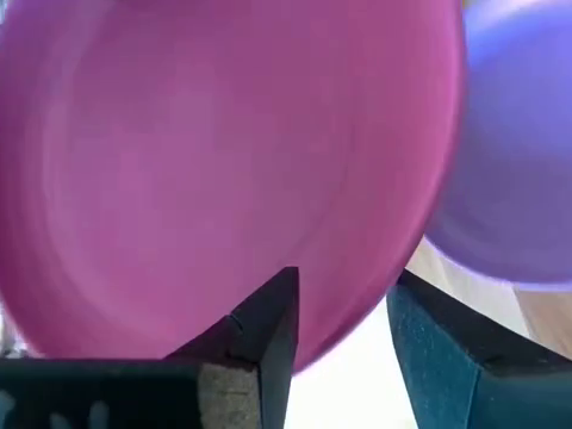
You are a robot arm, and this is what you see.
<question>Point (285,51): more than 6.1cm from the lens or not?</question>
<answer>yes</answer>
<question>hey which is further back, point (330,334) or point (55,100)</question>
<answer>point (55,100)</answer>
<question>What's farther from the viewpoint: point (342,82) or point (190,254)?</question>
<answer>point (190,254)</answer>
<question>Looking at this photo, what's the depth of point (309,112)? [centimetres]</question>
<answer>14.8cm</answer>
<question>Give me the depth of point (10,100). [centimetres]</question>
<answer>18.2cm</answer>
